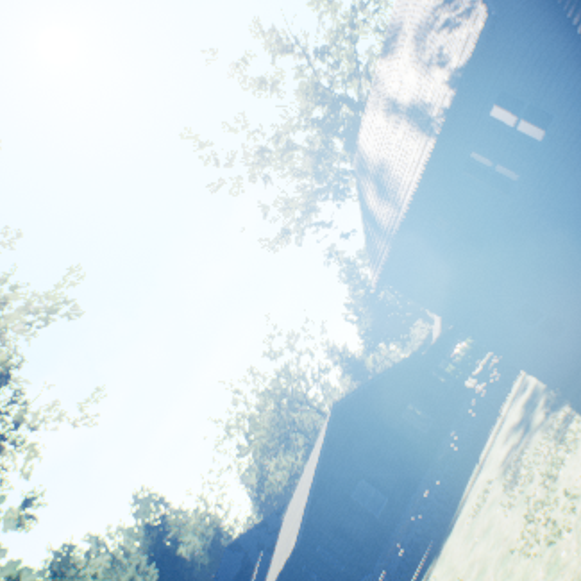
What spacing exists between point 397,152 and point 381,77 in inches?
154

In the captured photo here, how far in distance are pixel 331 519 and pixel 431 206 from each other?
55.9ft

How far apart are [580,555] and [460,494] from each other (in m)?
14.3

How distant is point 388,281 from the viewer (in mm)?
20720

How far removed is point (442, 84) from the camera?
1453 cm

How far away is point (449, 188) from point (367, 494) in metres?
37.8

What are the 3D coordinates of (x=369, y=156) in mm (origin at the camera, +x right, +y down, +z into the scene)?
(3200, -5410, 22026)

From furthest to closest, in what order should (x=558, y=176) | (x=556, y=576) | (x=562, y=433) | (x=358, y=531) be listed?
1. (x=358, y=531)
2. (x=562, y=433)
3. (x=558, y=176)
4. (x=556, y=576)

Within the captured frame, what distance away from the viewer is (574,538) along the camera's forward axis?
36.2 feet

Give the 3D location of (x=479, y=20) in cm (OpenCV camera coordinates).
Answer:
(439, -624, 1230)

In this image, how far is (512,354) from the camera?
19.3 m

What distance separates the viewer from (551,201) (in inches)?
567

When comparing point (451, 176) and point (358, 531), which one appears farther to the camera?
point (358, 531)

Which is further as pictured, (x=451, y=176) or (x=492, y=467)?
(x=492, y=467)

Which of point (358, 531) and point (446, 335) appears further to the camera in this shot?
point (446, 335)

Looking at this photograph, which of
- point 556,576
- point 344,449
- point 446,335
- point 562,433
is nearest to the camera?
point 556,576

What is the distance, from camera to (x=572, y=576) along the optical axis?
10258mm

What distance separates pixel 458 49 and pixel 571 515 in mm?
10815

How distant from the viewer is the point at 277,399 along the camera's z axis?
3121 inches

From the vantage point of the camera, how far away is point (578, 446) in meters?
13.8

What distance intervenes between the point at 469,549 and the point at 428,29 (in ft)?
50.9

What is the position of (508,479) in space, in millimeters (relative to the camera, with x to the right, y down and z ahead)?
(6825, 5726, 17966)

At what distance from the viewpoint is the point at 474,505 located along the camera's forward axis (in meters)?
20.6
